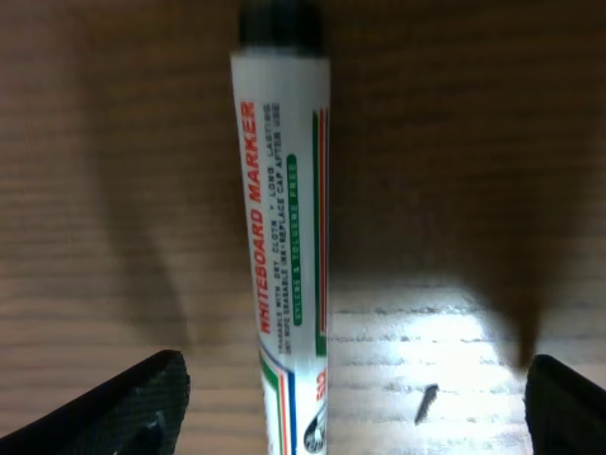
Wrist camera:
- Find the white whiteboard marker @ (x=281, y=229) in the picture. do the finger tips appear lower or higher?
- Lower
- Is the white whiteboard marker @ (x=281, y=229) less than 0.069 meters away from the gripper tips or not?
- Yes
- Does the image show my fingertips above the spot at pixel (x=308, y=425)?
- Yes
